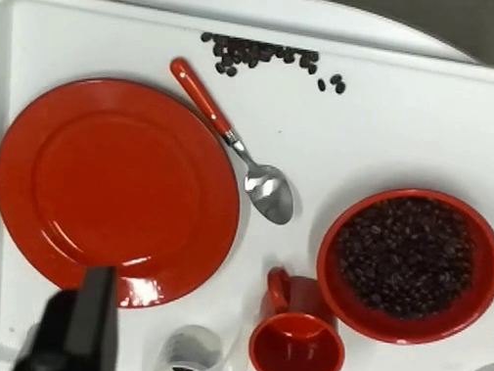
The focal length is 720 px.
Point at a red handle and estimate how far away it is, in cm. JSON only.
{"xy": [202, 97], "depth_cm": 67.9}
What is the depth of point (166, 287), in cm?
76.7
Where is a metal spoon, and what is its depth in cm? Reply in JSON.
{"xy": [271, 195], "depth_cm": 70.6}
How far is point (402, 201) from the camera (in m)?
0.665
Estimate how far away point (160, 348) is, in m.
0.825
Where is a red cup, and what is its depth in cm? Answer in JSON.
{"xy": [299, 353], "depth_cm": 72.5}
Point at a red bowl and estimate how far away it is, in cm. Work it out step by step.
Pixel: (397, 329)
Edges: (409, 189), (409, 345)
Size in pixels = 345 - 189 = 156 px
True size ≈ 15.2 cm
Depth = focal length · true size / size in pixels = 720 · 15.2 / 156 = 70.2 cm
